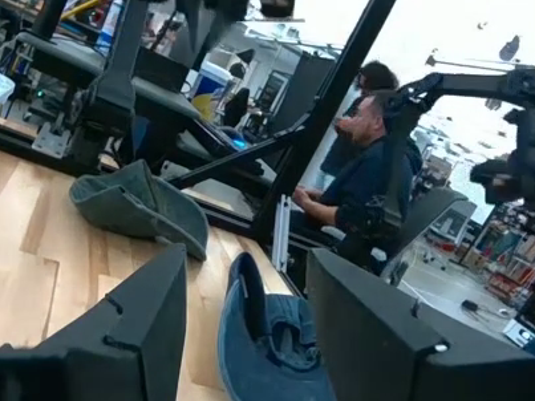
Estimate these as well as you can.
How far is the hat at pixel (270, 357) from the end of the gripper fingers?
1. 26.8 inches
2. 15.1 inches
2.

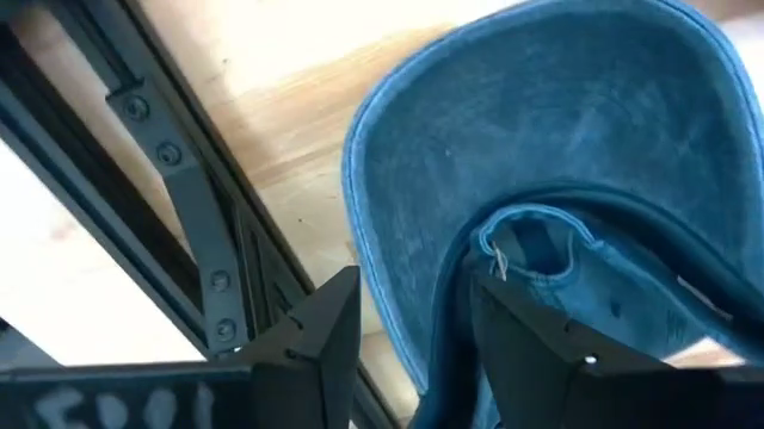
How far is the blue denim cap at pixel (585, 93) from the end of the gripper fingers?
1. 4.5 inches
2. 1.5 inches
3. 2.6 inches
1.

